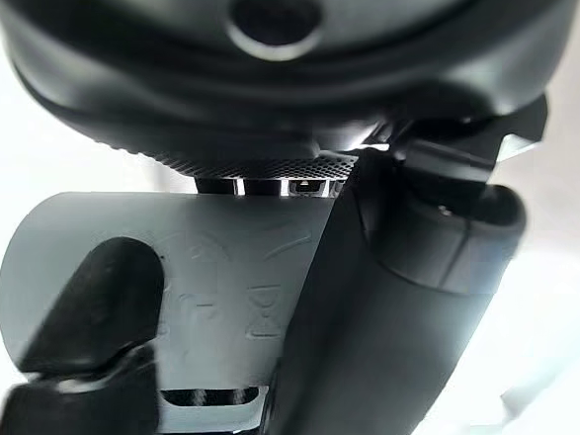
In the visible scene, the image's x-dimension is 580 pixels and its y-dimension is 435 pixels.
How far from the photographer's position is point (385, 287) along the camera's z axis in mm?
59

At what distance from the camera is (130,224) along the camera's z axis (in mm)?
85

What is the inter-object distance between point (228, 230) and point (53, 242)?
0.151 ft

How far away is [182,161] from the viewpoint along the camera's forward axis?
8.0cm

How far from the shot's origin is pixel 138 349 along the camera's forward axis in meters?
0.073

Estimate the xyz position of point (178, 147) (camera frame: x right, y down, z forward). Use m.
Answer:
(-0.024, -0.015, 0.065)

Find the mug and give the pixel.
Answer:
(232, 275)

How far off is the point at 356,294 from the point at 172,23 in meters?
0.057

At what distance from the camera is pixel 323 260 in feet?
0.240

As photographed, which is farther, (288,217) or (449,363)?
(288,217)

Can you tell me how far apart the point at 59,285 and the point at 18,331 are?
1.5 cm

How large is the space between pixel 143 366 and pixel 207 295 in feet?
0.073

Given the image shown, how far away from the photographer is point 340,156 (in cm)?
8.3

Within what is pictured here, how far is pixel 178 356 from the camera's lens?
83mm

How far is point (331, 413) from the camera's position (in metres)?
0.073

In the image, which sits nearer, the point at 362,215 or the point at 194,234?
the point at 362,215

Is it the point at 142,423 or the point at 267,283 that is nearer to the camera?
the point at 142,423

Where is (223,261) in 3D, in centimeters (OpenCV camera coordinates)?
(-1.9, 1.3, 8.6)
